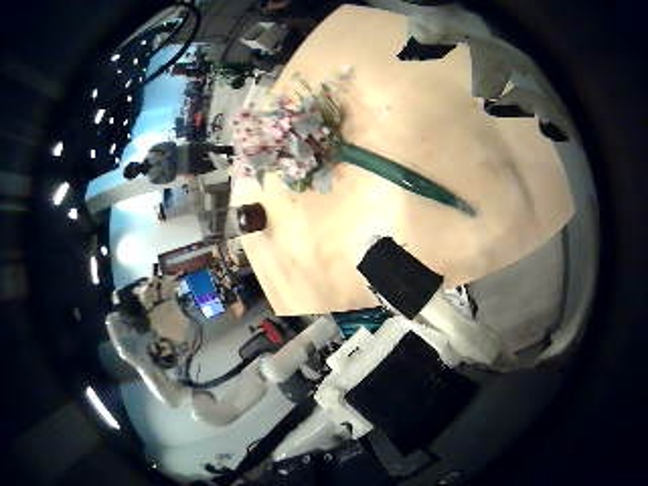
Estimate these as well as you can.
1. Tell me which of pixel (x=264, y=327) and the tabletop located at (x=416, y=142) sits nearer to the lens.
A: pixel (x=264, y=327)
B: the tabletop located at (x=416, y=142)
B
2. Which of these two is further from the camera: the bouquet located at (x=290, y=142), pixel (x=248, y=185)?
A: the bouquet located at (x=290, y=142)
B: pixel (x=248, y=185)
B
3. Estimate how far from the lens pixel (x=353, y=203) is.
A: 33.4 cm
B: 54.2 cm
A
